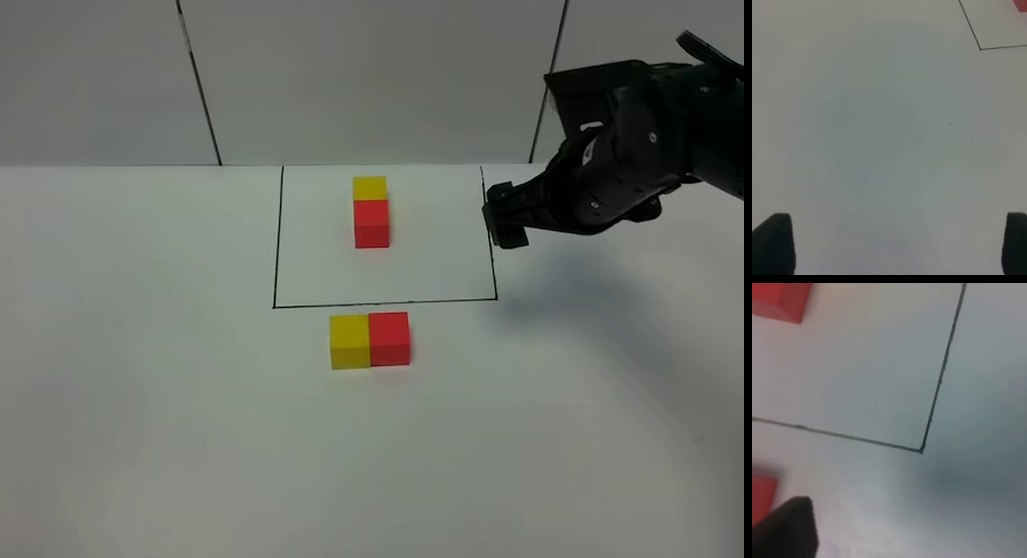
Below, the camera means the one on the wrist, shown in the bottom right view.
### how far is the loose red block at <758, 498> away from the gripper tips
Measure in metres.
0.186

